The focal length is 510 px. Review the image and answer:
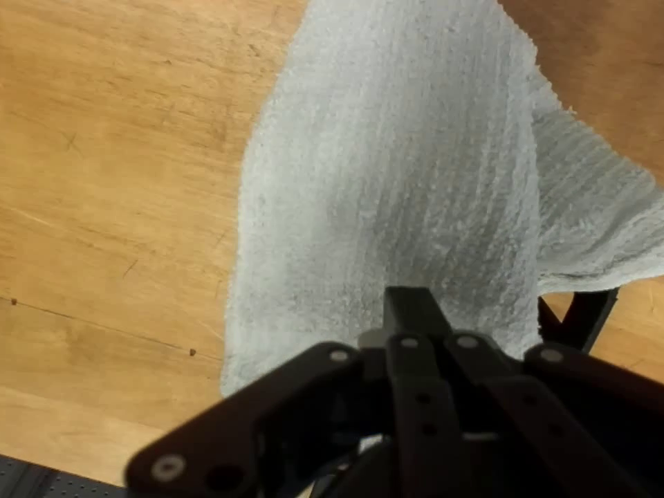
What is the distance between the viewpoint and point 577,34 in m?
0.287

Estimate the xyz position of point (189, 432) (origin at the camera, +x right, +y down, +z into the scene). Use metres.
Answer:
(-0.027, 0.034, 0.093)

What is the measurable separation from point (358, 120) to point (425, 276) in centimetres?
5.5

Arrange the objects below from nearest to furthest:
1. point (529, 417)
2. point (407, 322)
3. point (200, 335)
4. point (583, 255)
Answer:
point (529, 417), point (407, 322), point (583, 255), point (200, 335)

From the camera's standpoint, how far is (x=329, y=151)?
17.0cm

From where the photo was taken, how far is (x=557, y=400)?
98mm

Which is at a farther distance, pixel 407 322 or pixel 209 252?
pixel 209 252

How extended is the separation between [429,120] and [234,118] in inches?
7.00

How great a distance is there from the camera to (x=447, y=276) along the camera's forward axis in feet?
0.534

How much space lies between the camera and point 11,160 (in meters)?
0.327

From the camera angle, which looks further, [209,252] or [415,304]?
[209,252]

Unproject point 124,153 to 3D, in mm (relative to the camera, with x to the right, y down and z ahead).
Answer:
(-133, -61, 322)

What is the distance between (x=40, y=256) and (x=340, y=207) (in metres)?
0.277

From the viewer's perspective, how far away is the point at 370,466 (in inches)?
3.48

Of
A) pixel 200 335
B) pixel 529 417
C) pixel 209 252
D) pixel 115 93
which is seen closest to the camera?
pixel 529 417

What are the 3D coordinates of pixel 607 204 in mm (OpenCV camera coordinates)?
(91, -15, 170)

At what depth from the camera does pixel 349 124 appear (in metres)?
0.169

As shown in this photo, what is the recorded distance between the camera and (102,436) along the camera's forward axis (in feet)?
1.330

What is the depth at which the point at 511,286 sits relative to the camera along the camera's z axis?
0.529ft

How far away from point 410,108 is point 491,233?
0.048 metres

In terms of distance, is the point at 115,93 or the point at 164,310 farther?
the point at 164,310

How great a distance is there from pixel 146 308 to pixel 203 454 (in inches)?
11.63

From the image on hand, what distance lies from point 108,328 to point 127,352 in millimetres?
23
